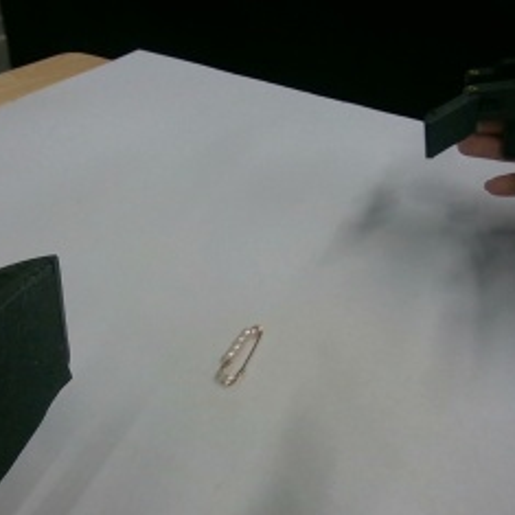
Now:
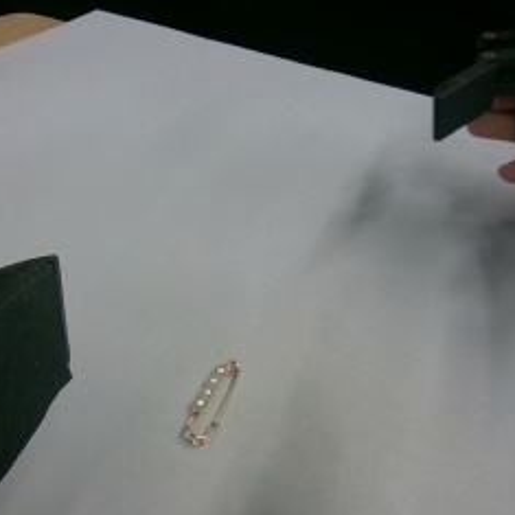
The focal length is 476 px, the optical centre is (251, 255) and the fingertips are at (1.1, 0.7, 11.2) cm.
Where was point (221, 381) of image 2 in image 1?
[247, 341]
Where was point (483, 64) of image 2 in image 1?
[466, 95]
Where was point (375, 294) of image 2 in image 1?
[378, 287]
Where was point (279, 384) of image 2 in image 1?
[294, 346]
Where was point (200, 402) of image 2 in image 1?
[231, 353]
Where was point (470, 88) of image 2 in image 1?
[456, 115]
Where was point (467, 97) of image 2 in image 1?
[454, 122]
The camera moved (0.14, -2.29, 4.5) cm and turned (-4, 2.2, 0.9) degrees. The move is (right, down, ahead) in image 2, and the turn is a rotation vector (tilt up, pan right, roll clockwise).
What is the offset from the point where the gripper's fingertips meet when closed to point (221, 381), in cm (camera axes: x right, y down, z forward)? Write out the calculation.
Same point in image 1: (247, 341)
Lens distortion: small
With the camera's turn undone = (247, 341) rotated by (4, -2.2, -0.9) degrees = (230, 307)
Disparity in y = 307 - 381 = -74 px
Pixels from centre = 307 - 255 = 52 px
Depth = (focal length * move down - pixels from centre * move ahead) / disparity = (476 * (-2.29) - 52 * 4.5) / (-74) = (-1090.04 - 234) / (-74) = -1324.04 / (-74) = 17.9 cm
Right of the camera = (x - centre x) * depth / focal length = (221 - 251) * 17.9 / 476 = -1.1 cm
Down from the camera = (y - centre y) * depth / focal length = (381 - 255) * 17.9 / 476 = 4.7 cm
From the fingertips = (right, down, depth) - fingertips = (-1.1, 4.7, 17.9) - (1.1, 0.7, 11.2) = (-2.2, 4.0, 6.7) cm
Would the fingertips close on that exact spot? no
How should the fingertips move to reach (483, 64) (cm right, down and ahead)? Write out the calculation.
Same point in image 1: (466, 95)
Lens distortion: small
With the camera's turn undone = (466, 95) rotated by (4, -2.2, -0.9) degrees = (447, 57)
Disparity in x = 447 - 483 = -36 px
Pixels from centre = 447 - 251 = 196 px
Depth = (focal length * move right - pixels from centre * move ahead) / disparity = (476 * 0.14 - 196 * 4.5) / (-36) = (66.64 - 882) / (-36) = -815.36 / (-36) = 22.6 cm
Right of the camera: about 11.1 cm
Down from the camera: about -9.2 cm
From the fingertips = (right, down, depth) - fingertips = (11.1, -9.2, 22.6) - (1.1, 0.7, 11.2) = (10.0, -9.9, 11.4) cm
Would the fingertips close on that exact spot? no
